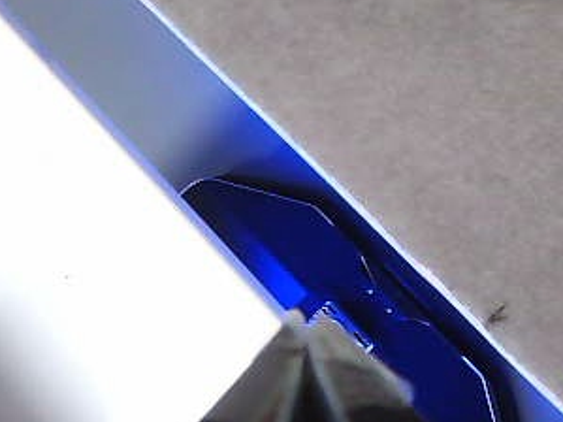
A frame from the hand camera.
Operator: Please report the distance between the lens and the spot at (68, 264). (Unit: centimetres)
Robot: Close to 36.0 centimetres.
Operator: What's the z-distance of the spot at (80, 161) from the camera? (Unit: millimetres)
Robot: Somewhere near 364 millimetres.
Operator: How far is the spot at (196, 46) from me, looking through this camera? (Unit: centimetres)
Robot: 35.8 centimetres or so.
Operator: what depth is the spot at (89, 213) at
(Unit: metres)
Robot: Its depth is about 0.359 metres.
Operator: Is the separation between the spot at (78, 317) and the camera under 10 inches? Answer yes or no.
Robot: no
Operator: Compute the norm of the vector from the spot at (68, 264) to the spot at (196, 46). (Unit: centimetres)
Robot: The distance is about 10.6 centimetres.
